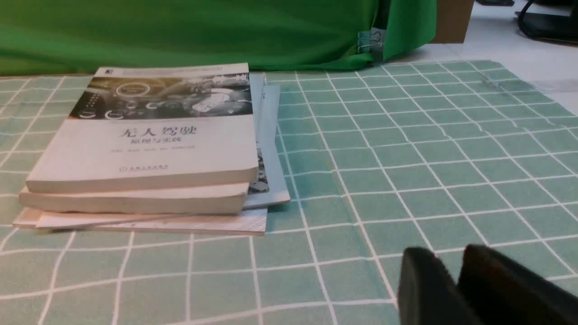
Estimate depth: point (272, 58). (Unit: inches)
21.4 in.
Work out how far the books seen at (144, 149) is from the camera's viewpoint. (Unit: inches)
13.2 in.
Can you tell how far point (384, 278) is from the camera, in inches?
10.8 in.
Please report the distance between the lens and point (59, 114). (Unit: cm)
46.3 cm.
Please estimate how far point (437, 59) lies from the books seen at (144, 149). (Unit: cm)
44.2 cm.
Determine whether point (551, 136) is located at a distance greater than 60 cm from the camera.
No.
